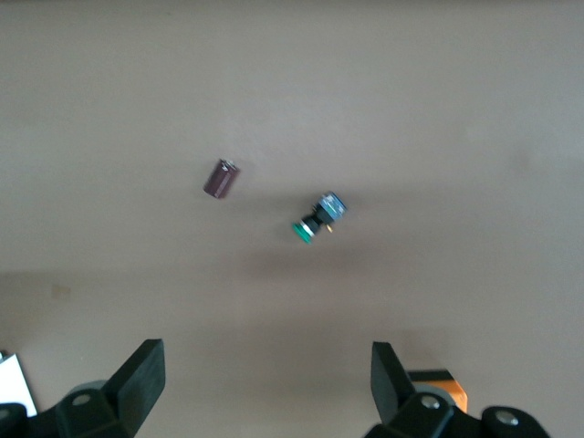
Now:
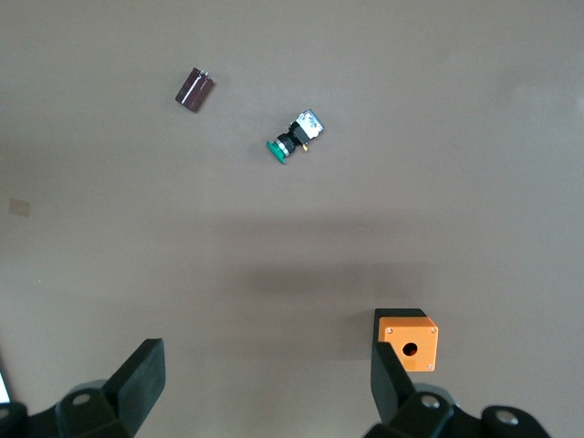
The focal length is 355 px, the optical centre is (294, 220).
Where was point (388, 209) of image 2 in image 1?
[411, 278]
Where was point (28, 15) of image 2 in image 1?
[64, 119]
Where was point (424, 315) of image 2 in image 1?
[451, 377]
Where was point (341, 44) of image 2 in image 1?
[360, 126]
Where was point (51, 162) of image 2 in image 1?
[88, 250]
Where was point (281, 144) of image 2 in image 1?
[305, 226]
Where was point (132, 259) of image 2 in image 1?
[168, 335]
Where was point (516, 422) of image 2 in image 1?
on the gripper
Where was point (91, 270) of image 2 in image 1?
[129, 347]
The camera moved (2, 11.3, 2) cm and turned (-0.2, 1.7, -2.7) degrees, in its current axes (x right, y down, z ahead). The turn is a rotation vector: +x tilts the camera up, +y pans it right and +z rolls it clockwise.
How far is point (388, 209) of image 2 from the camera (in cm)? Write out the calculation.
In image 1: (411, 278)
Lens distortion: small
With the camera's turn undone = (411, 278) rotated by (0.2, -1.7, 2.7) degrees = (397, 281)
Shift in y = 281 - 209 = 72 px
Pixels from centre = 281 - 220 = 61 px
Depth = (focal length × move down - pixels from centre × move ahead) / shift = (355 × 11.3 - 61 × 2) / 72 = (4011.5 - 122) / 72 = 3889.5 / 72 = 54.0 cm
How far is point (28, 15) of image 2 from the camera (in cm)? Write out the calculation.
In image 1: (64, 119)
Lens distortion: small
With the camera's turn undone = (64, 119) rotated by (0.2, -1.7, 2.7) degrees = (54, 104)
Shift in y = 104 - 15 = 89 px
Pixels from centre = 104 - 220 = -116 px
Depth = (focal length × move down - pixels from centre × move ahead) / shift = (355 × 11.3 - (-116) × 2) / 89 = (4011.5 - (-232)) / 89 = 4243.5 / 89 = 47.7 cm
